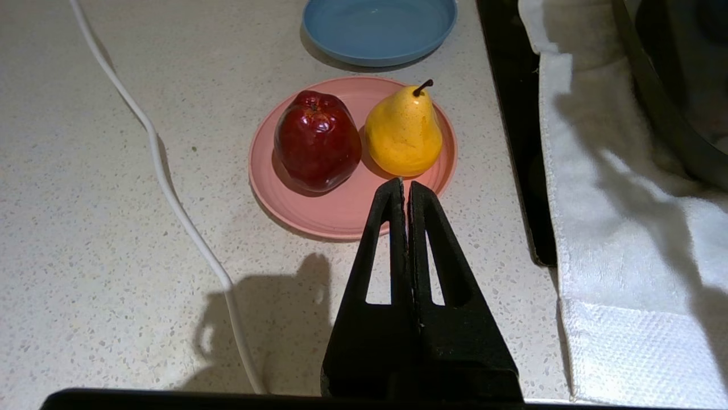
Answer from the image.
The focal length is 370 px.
which nearer the point at (x=446, y=105) or the yellow pear at (x=404, y=132): yellow pear at (x=404, y=132)
distance camera to the pink plate at (x=341, y=210) (cm): 32.9
camera range to the red apple at (x=315, y=141) (cm): 28.2
nearest to cam (the point at (x=638, y=29)|the point at (x=273, y=78)): point at (x=638, y=29)
the red apple at (x=315, y=141) → the yellow pear at (x=404, y=132) length (cm): 7.1
lens-to-point at (x=287, y=299) distance (cm): 29.5
